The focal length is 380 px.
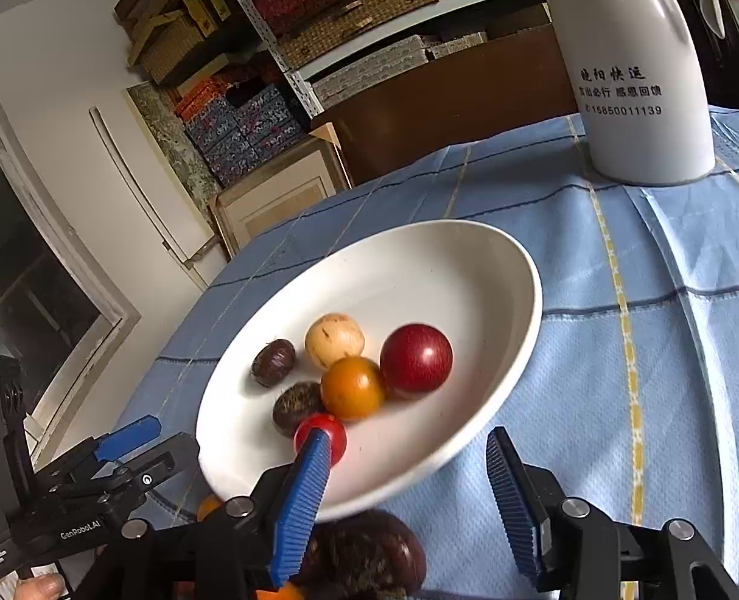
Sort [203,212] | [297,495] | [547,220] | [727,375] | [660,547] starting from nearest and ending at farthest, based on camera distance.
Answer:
[660,547]
[297,495]
[727,375]
[547,220]
[203,212]

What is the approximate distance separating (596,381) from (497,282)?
0.095 metres

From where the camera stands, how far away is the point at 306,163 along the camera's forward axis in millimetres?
1217

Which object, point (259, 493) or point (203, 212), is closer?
point (259, 493)

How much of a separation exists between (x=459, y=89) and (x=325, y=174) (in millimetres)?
517

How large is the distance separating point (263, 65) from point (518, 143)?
1.330 metres

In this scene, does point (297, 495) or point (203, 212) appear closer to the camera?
point (297, 495)

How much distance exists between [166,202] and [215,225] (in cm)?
26.0

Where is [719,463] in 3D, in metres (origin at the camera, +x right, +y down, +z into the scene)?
(0.142, 0.063, 0.091)

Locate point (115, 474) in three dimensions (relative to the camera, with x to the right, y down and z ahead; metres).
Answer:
(-0.131, 0.081, 0.141)

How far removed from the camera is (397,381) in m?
0.189

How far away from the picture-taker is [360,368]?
7.84 inches

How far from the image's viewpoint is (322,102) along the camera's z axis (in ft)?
3.850

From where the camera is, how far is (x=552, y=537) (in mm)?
63

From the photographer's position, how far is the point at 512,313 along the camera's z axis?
0.200 metres

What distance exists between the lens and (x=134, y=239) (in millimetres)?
1235

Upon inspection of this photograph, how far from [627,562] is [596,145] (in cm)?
36.4

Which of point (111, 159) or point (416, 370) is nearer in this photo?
point (416, 370)

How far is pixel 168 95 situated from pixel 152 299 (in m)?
0.926

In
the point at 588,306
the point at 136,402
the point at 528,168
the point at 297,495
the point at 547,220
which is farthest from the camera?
the point at 136,402

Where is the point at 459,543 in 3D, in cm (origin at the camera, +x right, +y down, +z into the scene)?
(3.7, 10.5, 13.5)

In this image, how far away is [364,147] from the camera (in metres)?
1.174

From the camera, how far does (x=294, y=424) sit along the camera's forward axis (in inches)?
8.23
